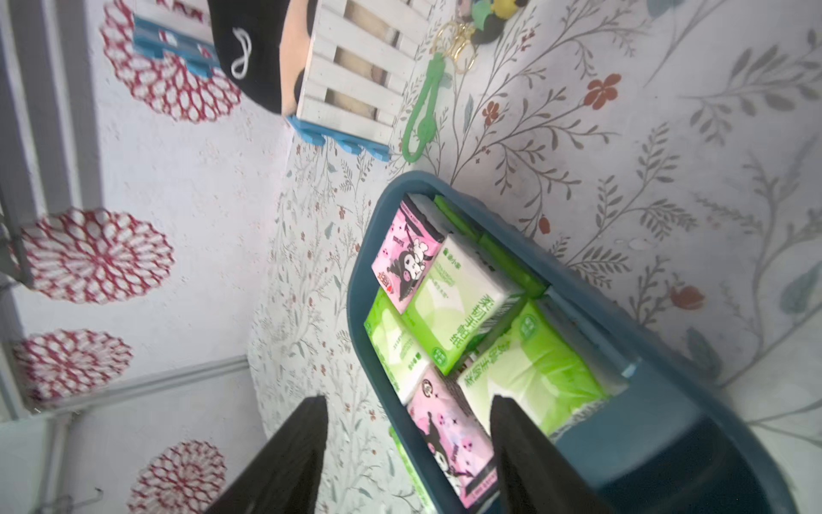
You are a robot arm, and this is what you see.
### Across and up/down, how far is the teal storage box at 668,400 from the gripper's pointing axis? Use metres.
Move the gripper 0.133m to the right and 0.042m down.

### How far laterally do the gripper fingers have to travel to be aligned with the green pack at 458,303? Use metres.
0.030m to the right.

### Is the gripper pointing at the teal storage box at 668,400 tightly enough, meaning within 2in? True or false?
False

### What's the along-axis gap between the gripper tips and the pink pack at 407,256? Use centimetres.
Roughly 12.4cm.

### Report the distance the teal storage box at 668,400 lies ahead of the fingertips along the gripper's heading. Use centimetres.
The teal storage box at 668,400: 3.8cm.

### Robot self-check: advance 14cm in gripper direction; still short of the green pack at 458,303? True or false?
False

